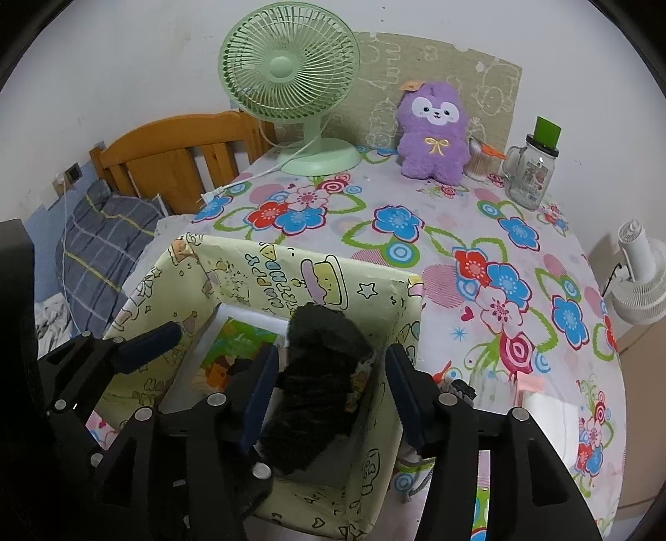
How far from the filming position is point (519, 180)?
36.3 cm

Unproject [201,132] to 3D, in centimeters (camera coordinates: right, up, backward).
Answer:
(-35.9, 42.4, -55.0)

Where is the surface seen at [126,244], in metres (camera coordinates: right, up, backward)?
(-0.665, 0.133, -0.631)

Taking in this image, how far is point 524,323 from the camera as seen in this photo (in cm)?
23.1

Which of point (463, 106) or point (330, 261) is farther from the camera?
point (463, 106)

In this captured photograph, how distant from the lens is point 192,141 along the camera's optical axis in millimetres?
577

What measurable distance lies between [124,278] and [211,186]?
41.3 centimetres

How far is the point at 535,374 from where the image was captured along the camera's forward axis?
0.630ft

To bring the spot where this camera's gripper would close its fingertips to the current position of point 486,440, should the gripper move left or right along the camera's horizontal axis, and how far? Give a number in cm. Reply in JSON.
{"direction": "right", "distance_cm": 4.8}

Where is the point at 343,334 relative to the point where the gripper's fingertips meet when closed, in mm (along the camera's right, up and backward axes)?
(7, 4, -36)

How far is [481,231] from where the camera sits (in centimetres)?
33.3

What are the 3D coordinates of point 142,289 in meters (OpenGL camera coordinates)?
(-0.143, -0.003, -0.156)

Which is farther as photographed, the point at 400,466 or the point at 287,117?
the point at 287,117

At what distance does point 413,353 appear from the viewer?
0.122 m

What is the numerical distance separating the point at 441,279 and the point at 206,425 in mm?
275

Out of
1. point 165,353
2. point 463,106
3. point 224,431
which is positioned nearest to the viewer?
point 224,431

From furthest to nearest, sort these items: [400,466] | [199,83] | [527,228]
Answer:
1. [199,83]
2. [527,228]
3. [400,466]

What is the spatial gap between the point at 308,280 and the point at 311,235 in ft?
0.534

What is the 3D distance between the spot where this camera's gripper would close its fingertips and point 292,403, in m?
0.048

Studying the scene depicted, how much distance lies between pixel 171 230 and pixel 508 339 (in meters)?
0.671

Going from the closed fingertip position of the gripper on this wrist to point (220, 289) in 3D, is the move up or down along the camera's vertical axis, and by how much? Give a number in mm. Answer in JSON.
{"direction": "up", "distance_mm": 33}

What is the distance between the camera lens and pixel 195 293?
0.212 metres

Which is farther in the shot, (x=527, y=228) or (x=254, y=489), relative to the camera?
(x=527, y=228)

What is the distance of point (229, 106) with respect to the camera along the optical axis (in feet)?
1.668

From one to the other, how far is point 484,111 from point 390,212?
1.181 feet

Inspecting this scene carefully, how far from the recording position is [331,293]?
18.1cm

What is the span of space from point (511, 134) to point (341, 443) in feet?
2.115
